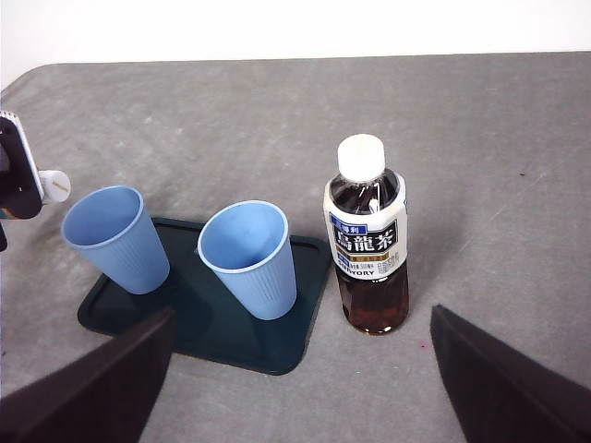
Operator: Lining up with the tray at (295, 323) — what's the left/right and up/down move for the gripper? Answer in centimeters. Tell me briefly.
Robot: Slide 0.7 cm left and 17.6 cm down.
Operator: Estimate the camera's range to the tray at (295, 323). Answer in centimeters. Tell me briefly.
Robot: I'd say 41.8 cm.
